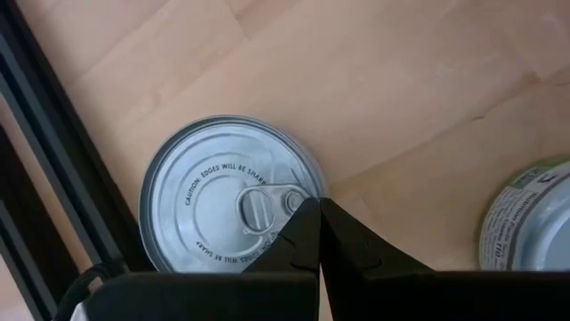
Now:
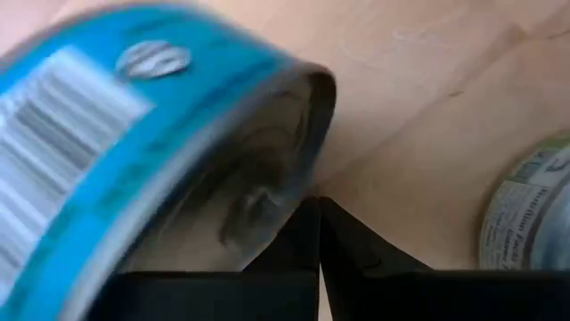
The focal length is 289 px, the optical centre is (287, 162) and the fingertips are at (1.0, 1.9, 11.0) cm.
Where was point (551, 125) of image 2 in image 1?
[548, 150]
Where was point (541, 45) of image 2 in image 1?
[550, 90]
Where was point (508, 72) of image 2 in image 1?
[521, 107]
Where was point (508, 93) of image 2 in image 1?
[519, 122]
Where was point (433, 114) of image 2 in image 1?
[459, 131]
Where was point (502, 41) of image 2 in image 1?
[523, 82]
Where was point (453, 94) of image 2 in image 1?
[477, 118]
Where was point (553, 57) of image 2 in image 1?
[557, 100]
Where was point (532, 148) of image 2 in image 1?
[531, 165]
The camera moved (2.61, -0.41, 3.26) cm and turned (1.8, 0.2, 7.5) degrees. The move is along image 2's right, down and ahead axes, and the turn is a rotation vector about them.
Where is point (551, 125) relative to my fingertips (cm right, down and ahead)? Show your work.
Match in image 1: (548, 150)
Lens distortion: small
Without the rotation = (548, 150) rotated by (-1.8, -0.2, -7.5) degrees = (542, 125)
Parallax in x = 542 − 551 = -9 px, too small to triangulate
Depth by eye ≈ 9.4 cm
Right of the camera = (x − centre x) × depth / focal length = (551 − 287) × 9.4 / 289 = 8.6 cm
Down from the camera = (y − centre y) × depth / focal length = (125 − 162) × 9.4 / 289 = -1.2 cm
From the fingertips = (right, down, depth) − fingertips = (8.6, -1.2, 9.4) − (1.0, 1.9, 11.0) = (7.6, -3.1, -1.6) cm
Between the fingers? no
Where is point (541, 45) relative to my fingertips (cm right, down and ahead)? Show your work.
Match in image 1: (550, 90)
Lens distortion: small
Without the rotation = (550, 90) rotated by (-1.8, -0.2, -7.5) degrees = (535, 67)
Parallax in y = 67 − 45 = 22 px
Pixels from centre = 67 − 162 = -95 px
Depth = (focal length × move down − pixels from centre × move ahead) / parallax = (289 × (-0.41) − (-95) × 3.26) / 22 = (-118.49 − (-309.7)) / 22 = 191.21 / 22 = 8.7 cm
Right of the camera = (x − centre x) × depth / focal length = (541 − 287) × 8.7 / 289 = 7.6 cm
Down from the camera = (y − centre y) × depth / focal length = (45 − 162) × 8.7 / 289 = -3.5 cm
From the fingertips = (right, down, depth) − fingertips = (7.6, -3.5, 8.7) − (1.0, 1.9, 11.0) = (6.6, -5.4, -2.3) cm
Between the fingers? no
